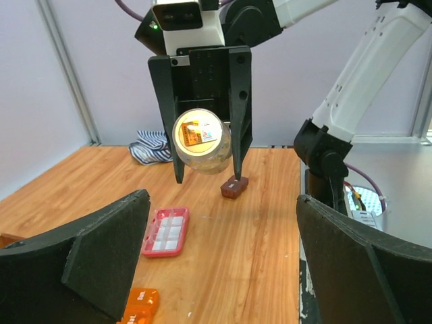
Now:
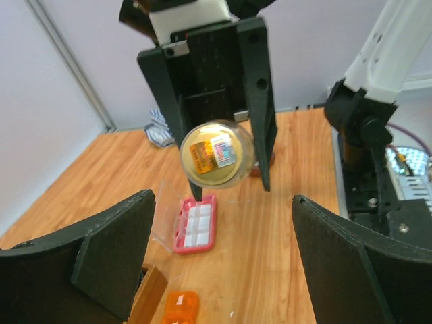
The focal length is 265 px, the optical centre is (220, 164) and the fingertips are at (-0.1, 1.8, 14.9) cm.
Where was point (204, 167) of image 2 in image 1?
[191, 140]
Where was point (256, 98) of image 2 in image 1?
[237, 105]
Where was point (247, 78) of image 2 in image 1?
[232, 89]
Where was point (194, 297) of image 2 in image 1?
[155, 294]
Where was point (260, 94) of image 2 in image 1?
[240, 102]
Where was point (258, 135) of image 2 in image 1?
[235, 133]
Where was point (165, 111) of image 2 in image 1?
[163, 106]
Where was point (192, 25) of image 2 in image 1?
[195, 45]
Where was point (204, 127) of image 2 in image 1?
[195, 111]
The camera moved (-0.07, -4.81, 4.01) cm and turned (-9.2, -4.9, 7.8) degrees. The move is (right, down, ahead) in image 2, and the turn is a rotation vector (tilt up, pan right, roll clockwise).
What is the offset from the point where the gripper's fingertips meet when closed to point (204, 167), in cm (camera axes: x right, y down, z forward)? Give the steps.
Same point in image 1: (191, 140)
Lens distortion: small
With the camera's turn undone = (191, 140) rotated by (9.2, 4.9, -7.8) degrees = (207, 99)
Disparity in y = 99 - 167 = -68 px
Pixels from centre = 99 - 164 = -65 px
Depth = (focal length · move down - pixels from centre · move ahead) / disparity = (265 · (-4.81) - (-65) · 4.01) / (-68) = (-1274.65 - (-260.65)) / (-68) = -1014 / (-68) = 14.9 cm
Right of the camera = (x - centre x) · depth / focal length = (204 - 220) · 14.9 / 265 = -0.9 cm
Down from the camera = (y - centre y) · depth / focal length = (167 - 164) · 14.9 / 265 = 0.2 cm
From the fingertips = (right, down, depth) - fingertips = (-0.9, 0.2, 14.9) - (-0.1, 1.8, 14.9) = (-0.8, -1.6, 0.0) cm
Between the fingers? maybe
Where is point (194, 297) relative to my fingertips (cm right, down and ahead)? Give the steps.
Same point in image 1: (155, 294)
Lens distortion: small
With the camera's turn undone = (155, 294) rotated by (9.2, 4.9, -7.8) degrees = (196, 249)
Disparity in y = 249 - 297 = -48 px
Pixels from centre = 249 - 164 = 85 px
Depth = (focal length · move down - pixels from centre · move ahead) / disparity = (265 · (-4.81) - 85 · 4.01) / (-48) = (-1274.65 - 340.85) / (-48) = -1615.5 / (-48) = 33.7 cm
Right of the camera ≈ -3.3 cm
Down from the camera ≈ 17.1 cm
From the fingertips = (right, down, depth) - fingertips = (-3.3, 17.1, 33.7) - (-0.1, 1.8, 14.9) = (-3.2, 15.3, 18.8) cm
Between the fingers? no
